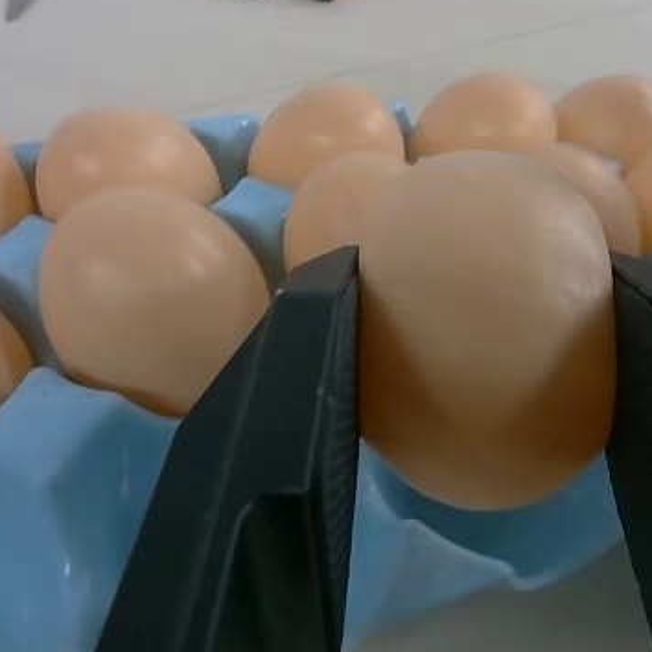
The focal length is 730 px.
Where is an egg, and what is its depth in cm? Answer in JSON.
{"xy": [489, 371], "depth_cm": 8.2}
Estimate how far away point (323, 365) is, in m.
0.068
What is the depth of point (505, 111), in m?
0.202
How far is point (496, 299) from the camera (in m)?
0.082
